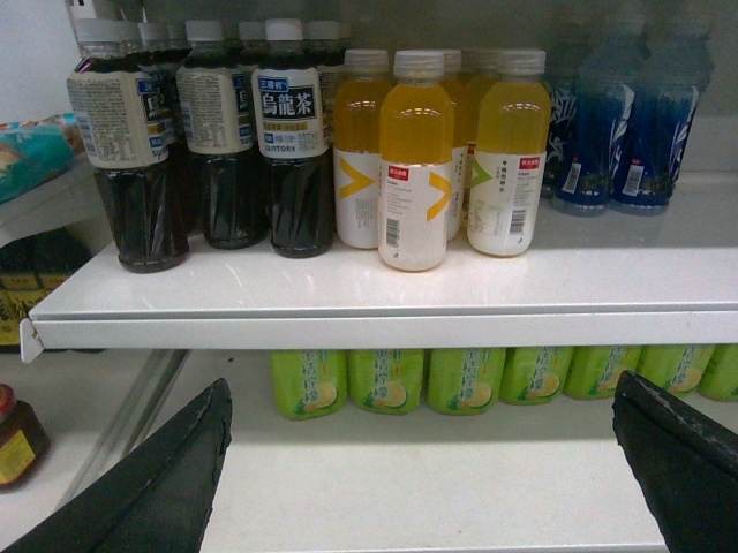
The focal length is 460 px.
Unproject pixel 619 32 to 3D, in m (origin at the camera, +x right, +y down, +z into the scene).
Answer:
(0.264, -0.276, 0.496)

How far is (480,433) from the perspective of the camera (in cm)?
58.1

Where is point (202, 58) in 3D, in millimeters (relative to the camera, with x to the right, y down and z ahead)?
(-150, -198, 396)

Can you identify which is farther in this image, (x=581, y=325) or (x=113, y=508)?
(x=581, y=325)

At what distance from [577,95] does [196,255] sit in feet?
1.506

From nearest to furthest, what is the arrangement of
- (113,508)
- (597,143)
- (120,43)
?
(113,508), (120,43), (597,143)

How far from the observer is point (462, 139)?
1.411ft

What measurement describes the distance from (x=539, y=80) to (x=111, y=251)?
44.2cm

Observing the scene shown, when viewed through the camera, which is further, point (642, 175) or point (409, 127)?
point (642, 175)

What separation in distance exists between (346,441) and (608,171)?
452 mm

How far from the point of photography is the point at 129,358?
0.723 meters

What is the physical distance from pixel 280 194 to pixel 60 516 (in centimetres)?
37.9

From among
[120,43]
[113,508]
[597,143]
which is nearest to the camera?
[113,508]

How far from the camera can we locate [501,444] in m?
0.567

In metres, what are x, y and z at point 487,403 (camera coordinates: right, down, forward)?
(0.144, 0.153, 0.599)

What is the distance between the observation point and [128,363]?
0.714m

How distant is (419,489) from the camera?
1.689 ft

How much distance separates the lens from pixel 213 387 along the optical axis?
90 mm

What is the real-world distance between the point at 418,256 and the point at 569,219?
24.3 centimetres

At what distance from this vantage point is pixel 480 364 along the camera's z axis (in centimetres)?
56.5

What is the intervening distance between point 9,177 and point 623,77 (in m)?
0.627

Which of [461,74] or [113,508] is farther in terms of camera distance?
[461,74]

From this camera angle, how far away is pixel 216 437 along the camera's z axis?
0.289 ft
